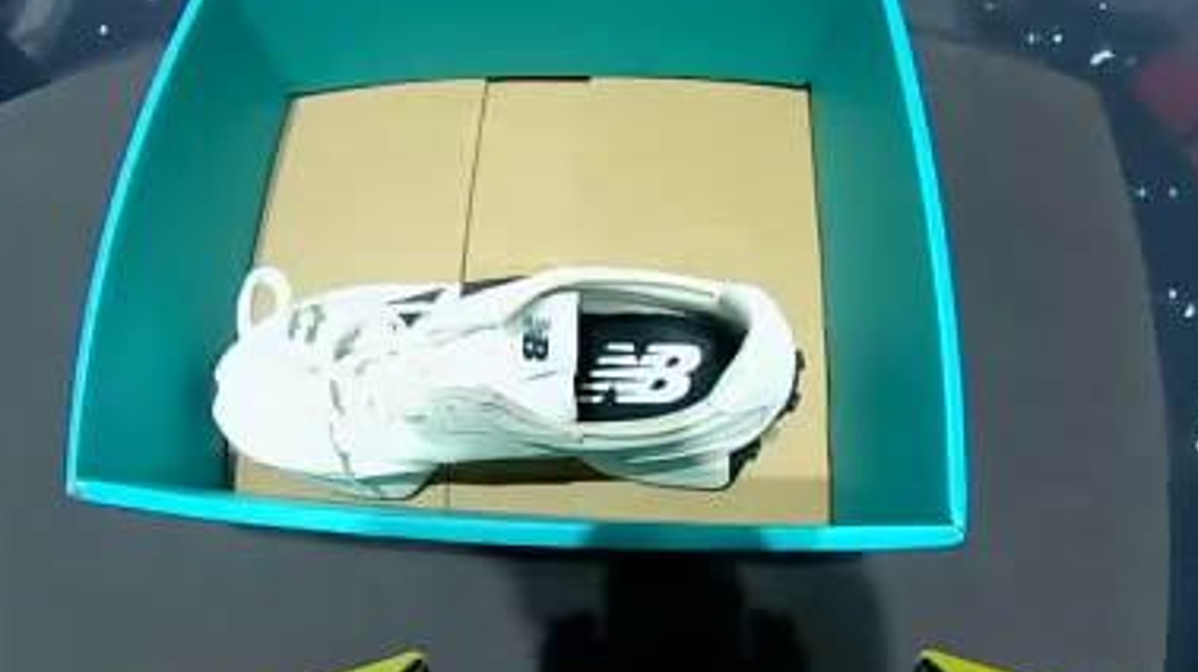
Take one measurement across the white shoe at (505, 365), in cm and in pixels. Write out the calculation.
Physical size ≈ 7.4 cm
Opposite edges: (505, 281), (507, 461)
Size in pixels = √((507 - 505)² + (461 - 281)²) = 180 px
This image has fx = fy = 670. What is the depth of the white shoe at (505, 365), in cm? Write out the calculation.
Distance = focal length × physical size / size in pixels = 670 × 7.4 / 180 = 27.5 cm
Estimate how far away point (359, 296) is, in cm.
29.7
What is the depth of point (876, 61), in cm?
28.3
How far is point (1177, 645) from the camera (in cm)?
37.9
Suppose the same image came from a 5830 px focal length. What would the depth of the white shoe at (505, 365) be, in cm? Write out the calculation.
Distance = focal length × physical size / size in pixels = 5830 × 7.4 / 180 = 239.7 cm
